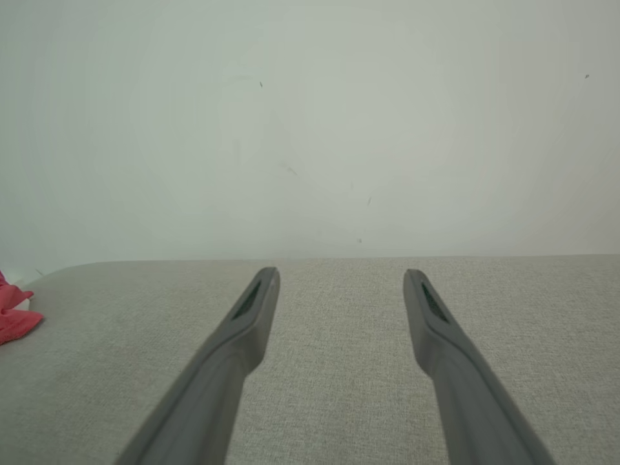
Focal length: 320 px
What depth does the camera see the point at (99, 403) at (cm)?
~26.5 centimeters
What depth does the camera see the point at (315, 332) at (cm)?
~29.5 centimeters
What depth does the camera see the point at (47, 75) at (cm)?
~72.9 centimeters
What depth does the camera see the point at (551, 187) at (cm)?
~54.4 centimeters
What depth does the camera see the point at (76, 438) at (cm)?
~24.0 centimeters
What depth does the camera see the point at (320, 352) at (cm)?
~27.1 centimeters
